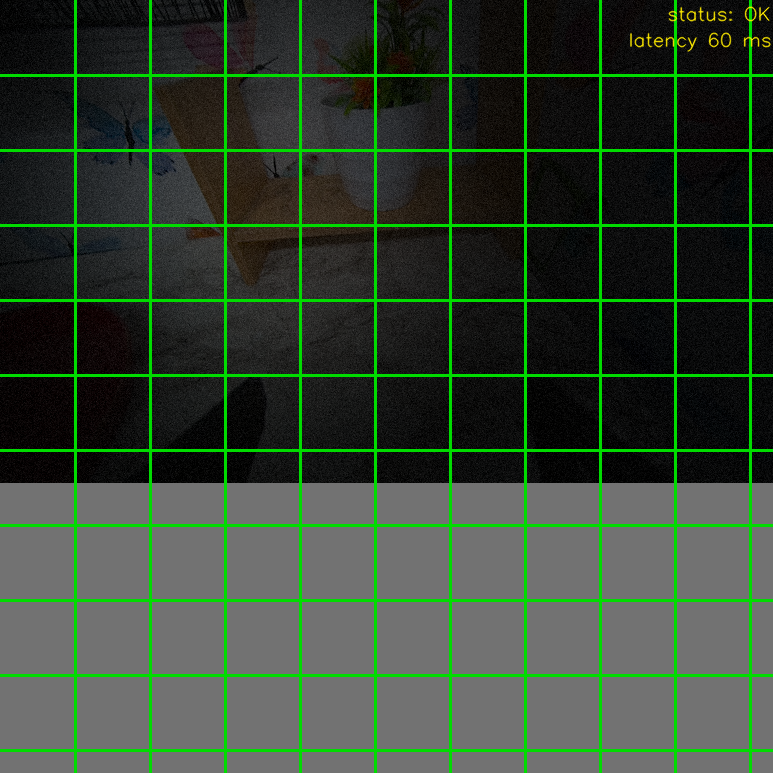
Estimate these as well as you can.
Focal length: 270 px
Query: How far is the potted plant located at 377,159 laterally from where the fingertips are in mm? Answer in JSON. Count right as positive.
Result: {"right_mm": -15}
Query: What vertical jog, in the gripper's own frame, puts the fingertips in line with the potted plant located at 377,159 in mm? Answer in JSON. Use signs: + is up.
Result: {"up_mm": 31}
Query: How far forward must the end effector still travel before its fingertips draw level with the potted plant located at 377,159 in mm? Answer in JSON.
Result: {"answer_mm": 233}
